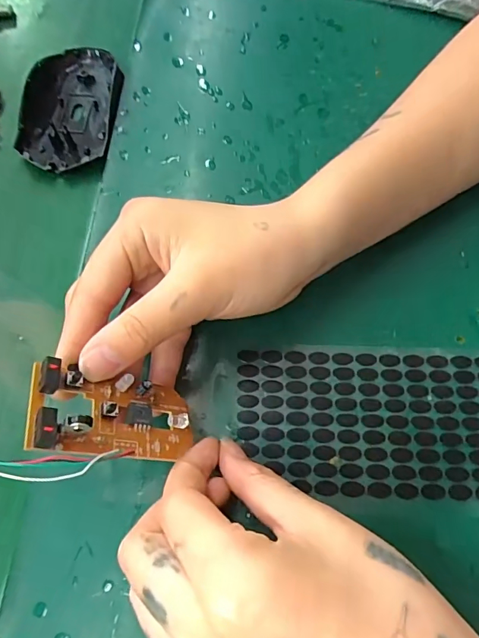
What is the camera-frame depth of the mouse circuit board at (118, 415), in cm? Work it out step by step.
Opposite edges: (27, 406), (189, 421)
True size across the line of sight ~ 6.6 cm
Size in pixels = sqrt((189 - 27)**2 + (421 - 406)**2) = 163 px
Focal length ~ 450 px
Distance from the camera = focal length * true size / size in pixels = 450 * 6.6 / 163 = 18.2 cm
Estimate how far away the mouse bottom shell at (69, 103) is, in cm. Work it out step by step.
Opposite edges: (68, 49), (68, 171)
True size across the line of sight ~ 8.6 cm
Size in pixels = 171 - 49 = 122 px
Distance from the camera = focal length * true size / size in pixels = 450 * 8.6 / 122 = 31.7 cm
